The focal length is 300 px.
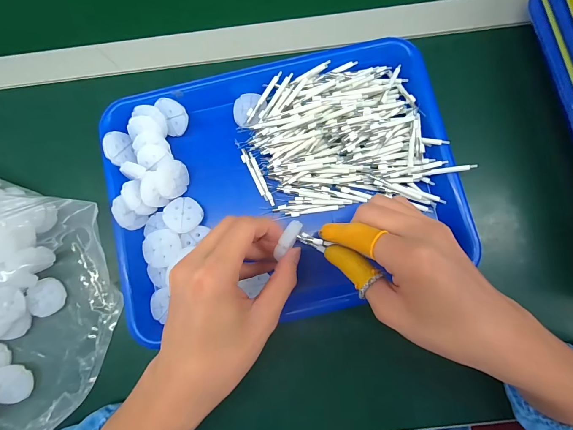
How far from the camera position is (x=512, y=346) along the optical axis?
0.183 meters

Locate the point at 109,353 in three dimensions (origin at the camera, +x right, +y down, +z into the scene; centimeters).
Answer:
(-17.7, 13.9, 29.8)

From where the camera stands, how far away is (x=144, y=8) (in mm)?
643

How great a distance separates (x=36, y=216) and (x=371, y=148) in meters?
0.335

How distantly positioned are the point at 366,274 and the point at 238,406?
7.26 inches

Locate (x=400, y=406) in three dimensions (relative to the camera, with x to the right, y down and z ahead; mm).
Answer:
(114, 191, 296)

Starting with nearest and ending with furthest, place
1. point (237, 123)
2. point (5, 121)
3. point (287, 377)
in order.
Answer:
1. point (287, 377)
2. point (237, 123)
3. point (5, 121)

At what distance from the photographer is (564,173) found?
0.304m

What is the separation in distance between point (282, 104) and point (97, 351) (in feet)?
0.998

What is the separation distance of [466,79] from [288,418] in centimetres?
39.6

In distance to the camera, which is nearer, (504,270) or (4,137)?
(504,270)

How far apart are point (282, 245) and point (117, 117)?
21.1 centimetres

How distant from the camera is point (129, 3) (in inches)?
24.64

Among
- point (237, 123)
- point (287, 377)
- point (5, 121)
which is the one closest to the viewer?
point (287, 377)

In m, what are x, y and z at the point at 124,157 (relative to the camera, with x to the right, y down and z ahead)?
(-0.160, -0.056, 0.292)

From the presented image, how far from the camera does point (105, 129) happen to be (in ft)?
0.952

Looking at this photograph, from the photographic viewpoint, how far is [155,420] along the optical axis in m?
0.198

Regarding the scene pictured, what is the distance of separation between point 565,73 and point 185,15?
2.356 feet

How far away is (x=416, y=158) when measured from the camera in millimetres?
277

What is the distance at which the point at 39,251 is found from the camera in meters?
0.293

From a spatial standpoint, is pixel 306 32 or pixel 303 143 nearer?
pixel 303 143

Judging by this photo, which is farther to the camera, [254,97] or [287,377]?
[254,97]

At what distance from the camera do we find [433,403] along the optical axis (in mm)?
301
